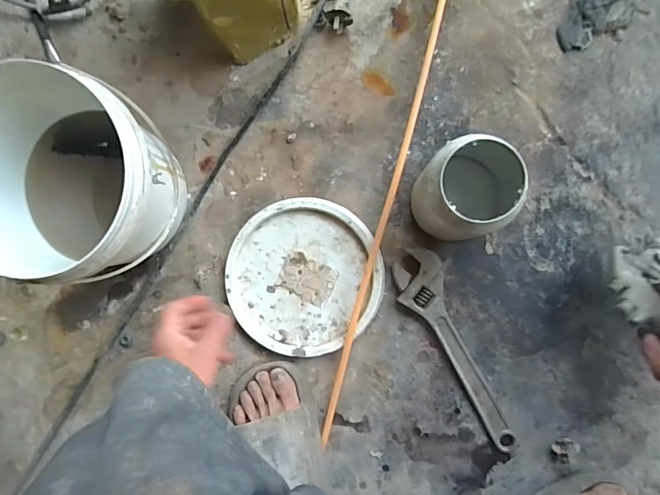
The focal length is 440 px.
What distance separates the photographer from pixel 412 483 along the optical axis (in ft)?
1.815

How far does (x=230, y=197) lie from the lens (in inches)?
23.03

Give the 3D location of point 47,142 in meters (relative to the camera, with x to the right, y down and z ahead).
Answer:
(-0.334, -0.122, 0.526)

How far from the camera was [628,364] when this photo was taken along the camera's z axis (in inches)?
20.93

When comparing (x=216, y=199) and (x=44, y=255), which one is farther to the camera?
(x=216, y=199)

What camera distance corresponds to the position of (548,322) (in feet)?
1.791

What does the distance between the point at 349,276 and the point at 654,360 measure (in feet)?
1.110

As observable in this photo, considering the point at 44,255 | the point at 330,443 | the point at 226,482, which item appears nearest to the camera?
the point at 226,482

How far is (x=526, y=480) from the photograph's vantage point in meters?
0.546

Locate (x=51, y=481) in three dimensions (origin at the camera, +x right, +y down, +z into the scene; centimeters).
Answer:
(-11.9, 10.1, 17.8)

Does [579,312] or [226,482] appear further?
[579,312]

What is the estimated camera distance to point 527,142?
1.834 ft

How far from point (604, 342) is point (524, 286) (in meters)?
0.118

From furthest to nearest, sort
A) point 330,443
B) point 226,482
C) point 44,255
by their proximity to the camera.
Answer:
point 330,443, point 44,255, point 226,482

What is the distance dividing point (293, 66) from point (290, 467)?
19.55 inches

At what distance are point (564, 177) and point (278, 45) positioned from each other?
0.399 m

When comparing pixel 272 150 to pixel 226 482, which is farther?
pixel 272 150

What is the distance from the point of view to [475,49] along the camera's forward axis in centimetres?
57.1

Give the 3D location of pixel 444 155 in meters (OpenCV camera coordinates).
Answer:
(0.113, -0.088, 0.437)

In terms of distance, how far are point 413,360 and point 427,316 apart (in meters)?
0.062

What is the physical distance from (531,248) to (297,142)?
32.9 centimetres

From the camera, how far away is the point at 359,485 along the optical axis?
0.560 metres

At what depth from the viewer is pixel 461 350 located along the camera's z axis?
21.61 inches
